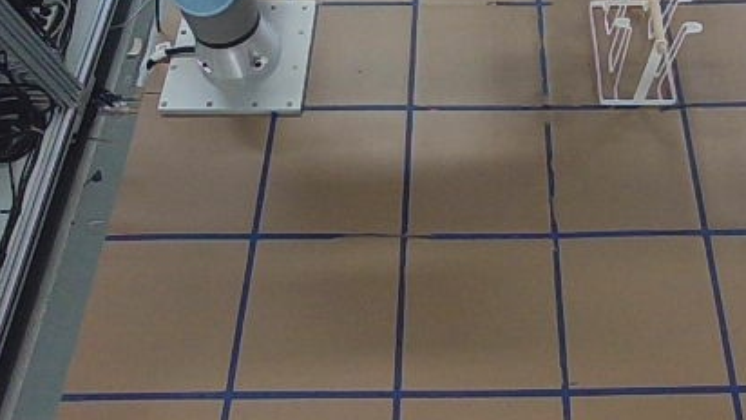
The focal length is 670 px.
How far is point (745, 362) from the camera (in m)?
0.958
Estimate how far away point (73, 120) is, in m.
1.958
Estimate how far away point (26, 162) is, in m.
1.864
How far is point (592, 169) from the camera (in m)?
1.117
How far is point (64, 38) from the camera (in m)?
2.057
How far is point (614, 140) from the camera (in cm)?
114.6
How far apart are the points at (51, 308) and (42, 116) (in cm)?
54.8
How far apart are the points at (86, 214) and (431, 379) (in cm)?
146.3
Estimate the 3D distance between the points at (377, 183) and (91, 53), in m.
1.451
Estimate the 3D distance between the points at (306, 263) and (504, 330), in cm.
32.3
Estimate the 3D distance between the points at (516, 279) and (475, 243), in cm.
8.7
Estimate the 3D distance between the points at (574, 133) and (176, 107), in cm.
70.1
